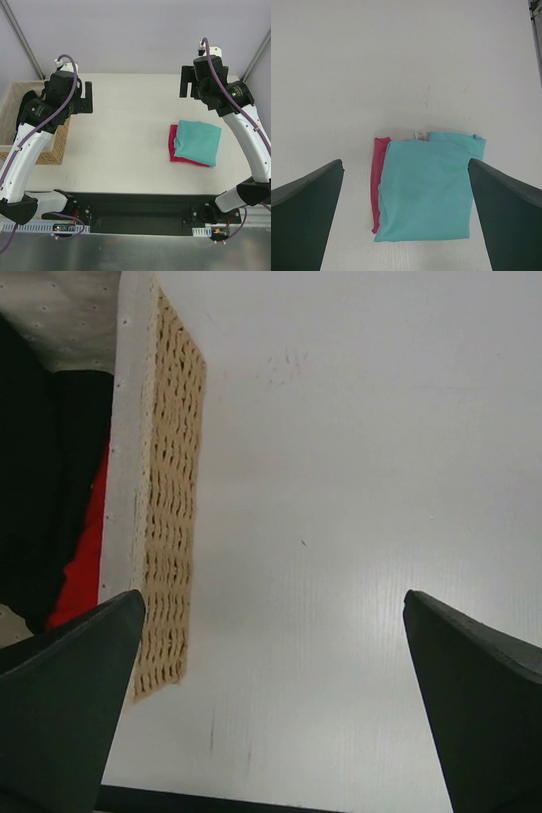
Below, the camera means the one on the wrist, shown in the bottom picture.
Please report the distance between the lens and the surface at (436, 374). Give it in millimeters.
~466 mm
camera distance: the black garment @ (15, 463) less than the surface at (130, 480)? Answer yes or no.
no
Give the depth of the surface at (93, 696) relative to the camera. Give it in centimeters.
~11.0 cm
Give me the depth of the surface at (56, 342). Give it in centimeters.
~43.7 cm
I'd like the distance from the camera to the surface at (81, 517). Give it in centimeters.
~42.7 cm
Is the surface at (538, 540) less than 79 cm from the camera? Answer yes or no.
yes
